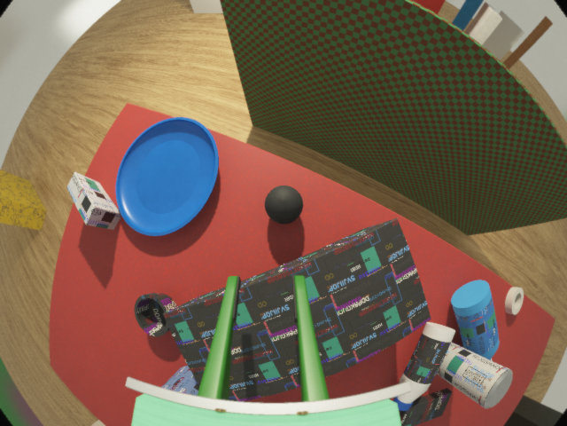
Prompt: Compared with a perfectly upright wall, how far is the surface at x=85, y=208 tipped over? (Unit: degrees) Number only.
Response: 90

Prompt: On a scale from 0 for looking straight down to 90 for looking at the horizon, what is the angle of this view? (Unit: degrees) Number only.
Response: 10

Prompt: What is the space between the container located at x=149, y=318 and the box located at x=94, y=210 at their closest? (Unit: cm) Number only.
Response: 11.7

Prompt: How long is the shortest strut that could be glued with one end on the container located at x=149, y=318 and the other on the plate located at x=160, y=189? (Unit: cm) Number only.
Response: 7.3

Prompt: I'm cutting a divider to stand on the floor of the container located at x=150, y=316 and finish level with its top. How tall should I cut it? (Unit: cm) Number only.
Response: 2.5

